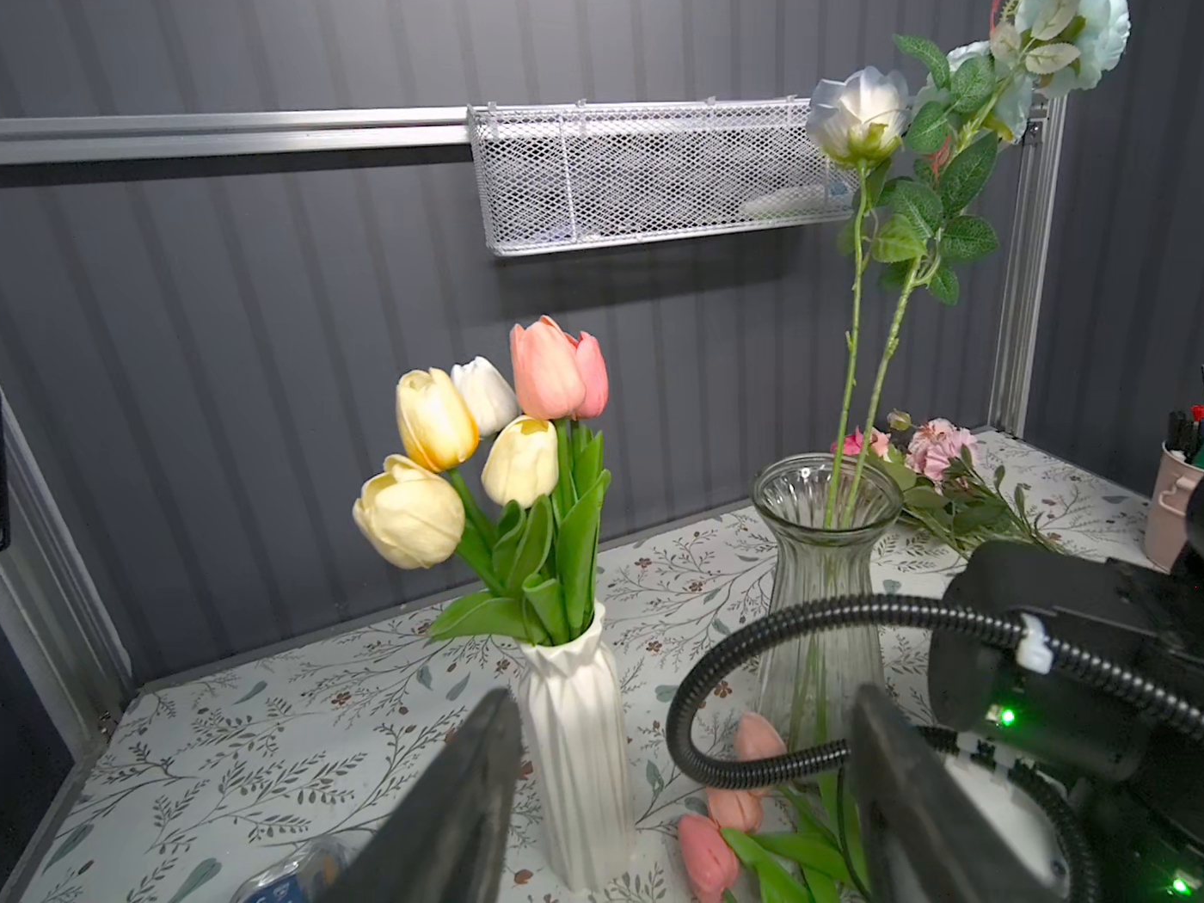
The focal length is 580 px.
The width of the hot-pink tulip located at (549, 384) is 3 cm.
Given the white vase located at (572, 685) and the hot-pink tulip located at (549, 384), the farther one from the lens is the white vase.
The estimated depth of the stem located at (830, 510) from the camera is 41 cm.
